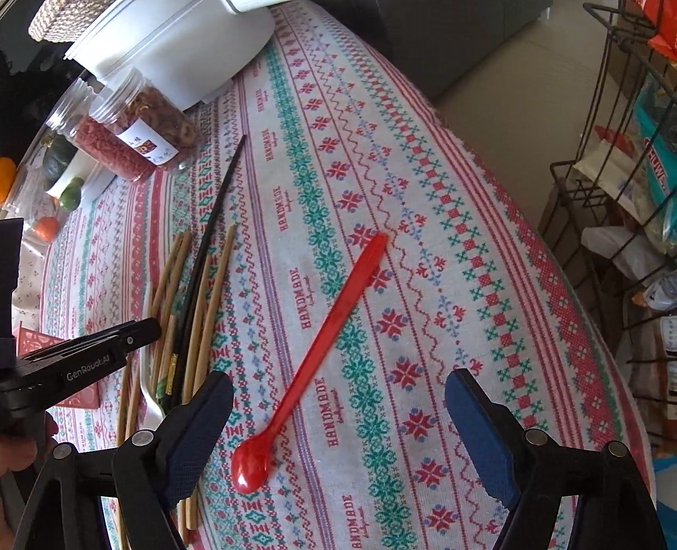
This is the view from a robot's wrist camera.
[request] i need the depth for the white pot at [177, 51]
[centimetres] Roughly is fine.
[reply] Looks like 22 centimetres.
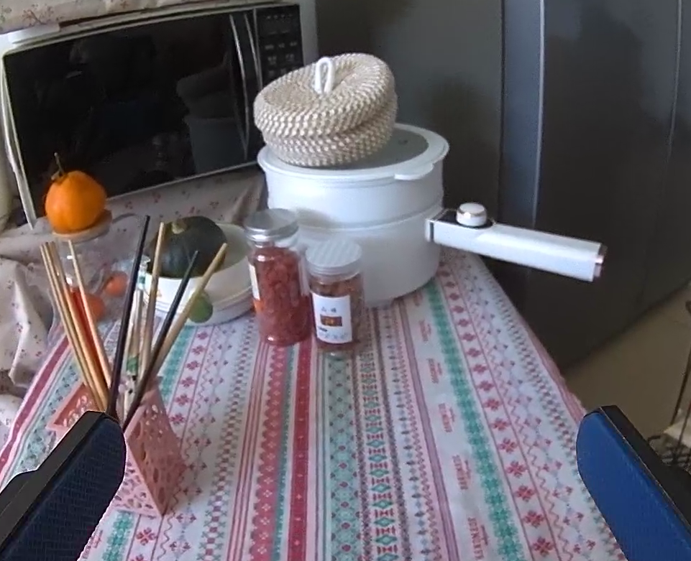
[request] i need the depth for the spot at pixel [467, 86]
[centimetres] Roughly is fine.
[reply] Looks like 74 centimetres.
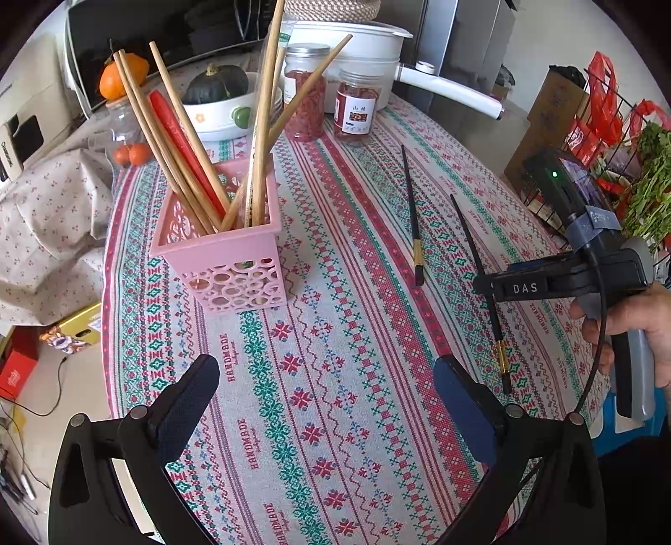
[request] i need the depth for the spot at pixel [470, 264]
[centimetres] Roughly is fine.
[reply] Looks like 25 centimetres.
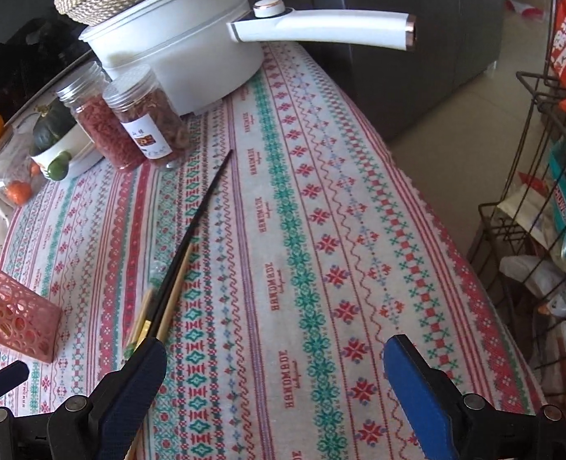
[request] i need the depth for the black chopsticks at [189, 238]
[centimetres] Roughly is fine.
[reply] Looks like 27 centimetres.
